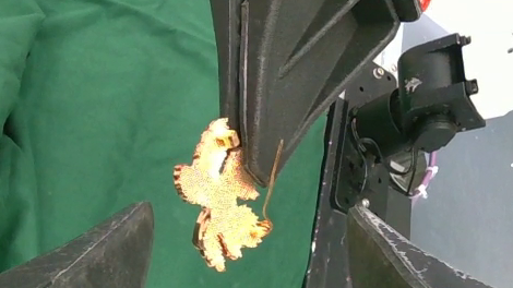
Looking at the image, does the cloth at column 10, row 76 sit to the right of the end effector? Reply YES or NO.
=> NO
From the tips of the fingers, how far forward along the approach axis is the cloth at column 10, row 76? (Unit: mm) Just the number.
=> 124
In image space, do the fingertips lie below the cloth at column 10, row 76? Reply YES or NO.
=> YES
